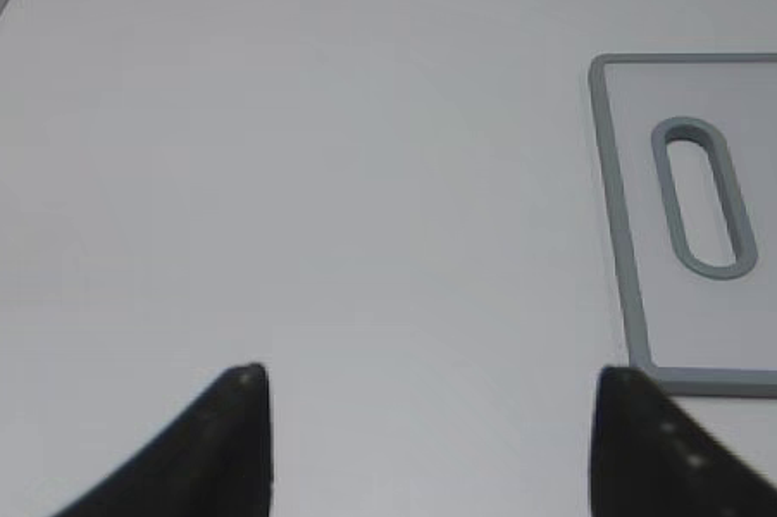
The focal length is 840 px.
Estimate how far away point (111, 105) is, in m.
0.520
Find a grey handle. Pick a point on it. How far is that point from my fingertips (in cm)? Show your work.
Where the fingertips would meet: pixel (430, 431), depth: about 12.0 cm
Grey handle: pixel (691, 130), depth: about 47.6 cm
Ahead = object depth - fingertip depth = 47.6 - 12.0 = 35.6 cm
Right of the fingertips: about 15.3 cm
Down from the fingertips: about -7.3 cm
Straight-line distance = sqrt(ahead^2 + right^2 + down^2) = sqrt(35.6^2 + 15.3^2 + (-7.3)^2) = 39.4 cm
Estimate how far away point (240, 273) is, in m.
0.432
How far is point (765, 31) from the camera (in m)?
0.537
